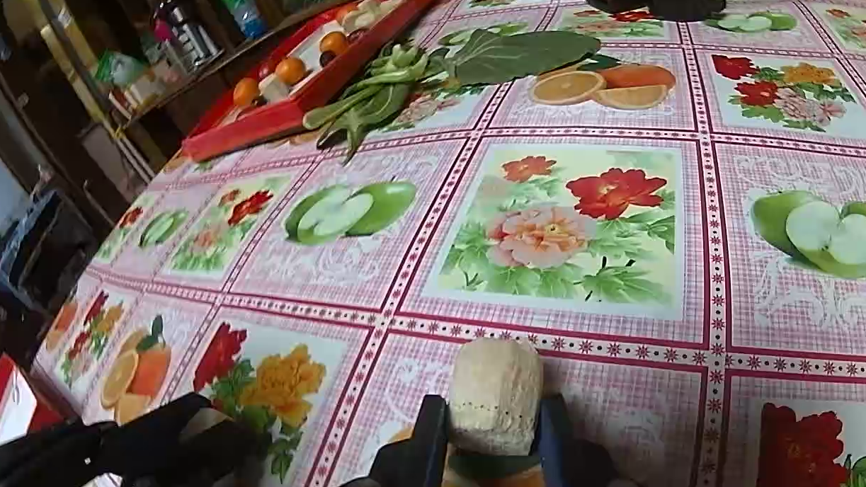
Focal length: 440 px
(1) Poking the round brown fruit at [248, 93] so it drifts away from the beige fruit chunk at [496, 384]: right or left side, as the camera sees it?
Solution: Right
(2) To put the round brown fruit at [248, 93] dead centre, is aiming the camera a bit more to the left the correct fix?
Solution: Yes
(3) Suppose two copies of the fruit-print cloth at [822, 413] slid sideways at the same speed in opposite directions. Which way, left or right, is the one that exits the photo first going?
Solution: Right
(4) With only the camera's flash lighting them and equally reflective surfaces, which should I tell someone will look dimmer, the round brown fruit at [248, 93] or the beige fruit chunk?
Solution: The round brown fruit
